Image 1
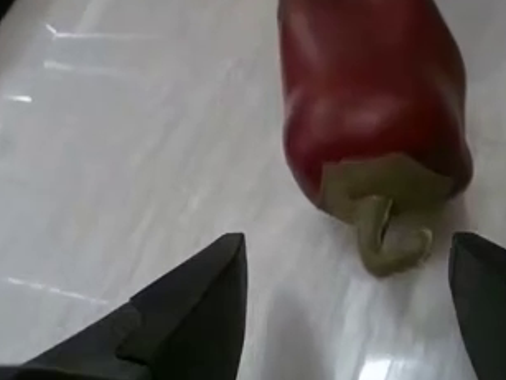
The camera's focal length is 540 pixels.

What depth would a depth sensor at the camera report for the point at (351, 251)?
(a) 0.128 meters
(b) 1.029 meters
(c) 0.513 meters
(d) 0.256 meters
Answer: a
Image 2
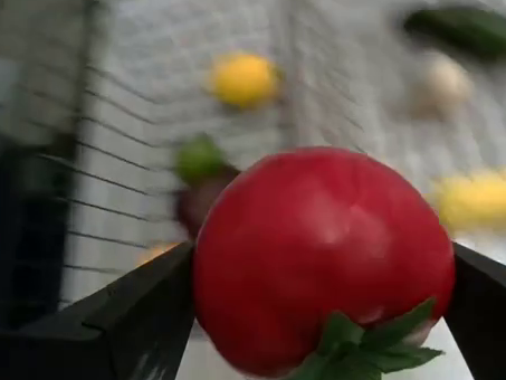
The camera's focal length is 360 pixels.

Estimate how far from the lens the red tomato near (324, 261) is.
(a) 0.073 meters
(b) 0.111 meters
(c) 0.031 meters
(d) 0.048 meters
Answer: a
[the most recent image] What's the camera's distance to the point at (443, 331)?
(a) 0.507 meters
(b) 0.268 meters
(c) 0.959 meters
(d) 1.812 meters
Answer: b
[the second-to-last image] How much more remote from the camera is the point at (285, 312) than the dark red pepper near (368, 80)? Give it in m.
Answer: 0.024 meters.
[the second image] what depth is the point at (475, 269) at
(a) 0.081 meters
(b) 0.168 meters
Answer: a
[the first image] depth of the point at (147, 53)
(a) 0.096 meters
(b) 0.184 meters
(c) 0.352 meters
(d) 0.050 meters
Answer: b
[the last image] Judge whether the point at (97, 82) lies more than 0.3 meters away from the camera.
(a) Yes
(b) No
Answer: a
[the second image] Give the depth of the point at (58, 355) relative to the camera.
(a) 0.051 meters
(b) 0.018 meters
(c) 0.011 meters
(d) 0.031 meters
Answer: a
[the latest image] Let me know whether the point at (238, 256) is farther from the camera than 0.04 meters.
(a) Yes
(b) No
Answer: a
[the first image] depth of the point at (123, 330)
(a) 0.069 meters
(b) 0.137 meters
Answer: a
